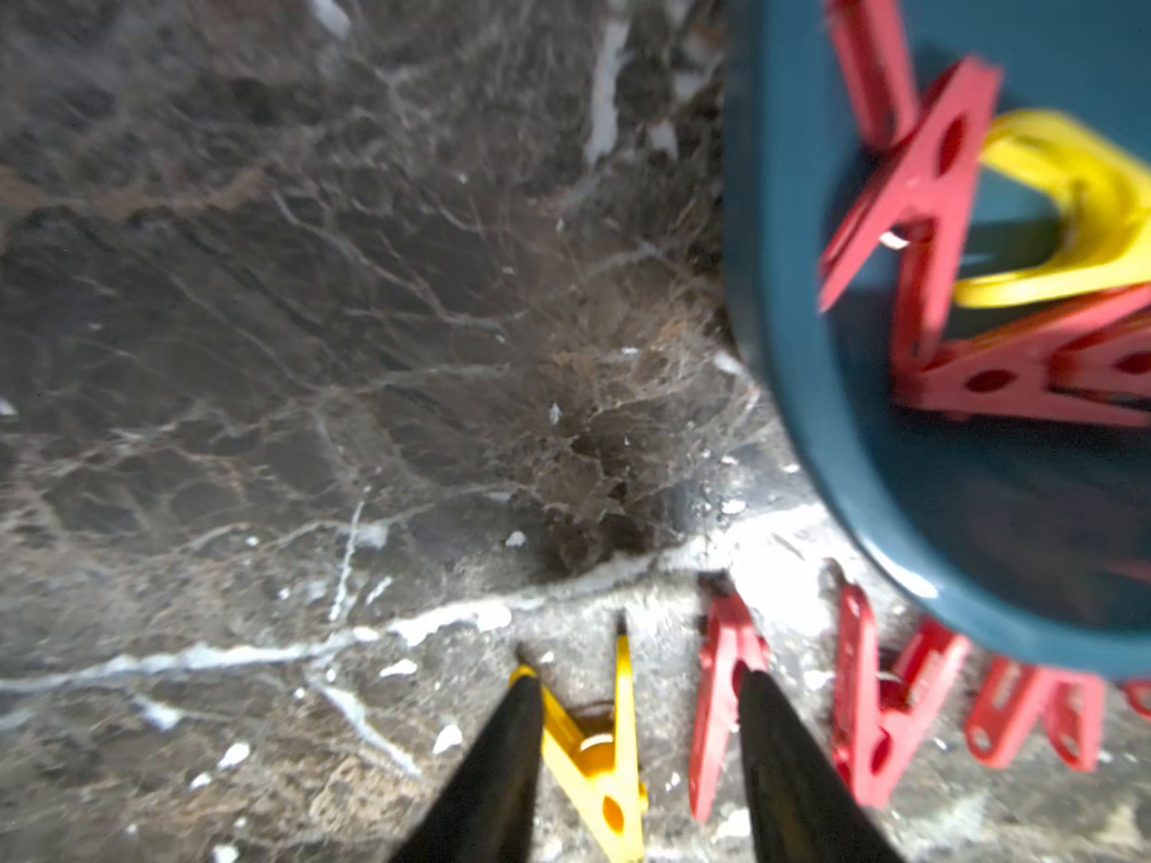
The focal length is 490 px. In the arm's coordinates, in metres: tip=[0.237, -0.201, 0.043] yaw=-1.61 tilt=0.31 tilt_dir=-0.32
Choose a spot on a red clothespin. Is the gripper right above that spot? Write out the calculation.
Red clothespin: at (735, 649)
Where the gripper would land: (624, 606)
Offset right in the image ≈ 0.025 m
Offset up in the image ≈ -0.005 m
Image right, in the arm's axes = (cos(yaw), sin(yaw)) = (cos(-1.61), sin(-1.61)) = (-0.039, -0.999)
Image up, in the arm's axes = (-sin(yaw), cos(yaw)) = (0.999, -0.039)
Move = offset right × image right + offset up × image up = 0.025 × (-0.039, -0.999) + (-0.005) × (0.999, -0.039) = (-0.006, -0.025) m
Goal = tip + move = (0.237, -0.201) + (-0.006, -0.025) = (0.231, -0.226) m
Length of the move = √((-0.006)² + (-0.025)²) = 0.026 m
Lined up (within 0.02 m)? 0.026 ≥ 0.02, so no
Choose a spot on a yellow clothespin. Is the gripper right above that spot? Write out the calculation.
Yellow clothespin: at (1143, 231)
Where the gripper would land: (624, 606)
Offset right in the image ≈ 0.102 m
Offset up in the image ≈ 0.083 m
Image right, in the arm's axes = (cos(yaw), sin(yaw)) = (cos(-1.61), sin(-1.61)) = (-0.039, -0.999)
Image up, in the arm's axes = (-sin(yaw), cos(yaw)) = (0.999, -0.039)
Move = offset right × image right + offset up × image up = 0.102 × (-0.039, -0.999) + 0.083 × (0.999, -0.039) = (0.079, -0.105) m
Goal = tip + move = (0.237, -0.201) + (0.079, -0.105) = (0.316, -0.306) m
Length of the move = √(0.079² + (-0.105)²) = 0.131 m
Lined up (within 0.02 m)? 0.131 ≥ 0.02, so no
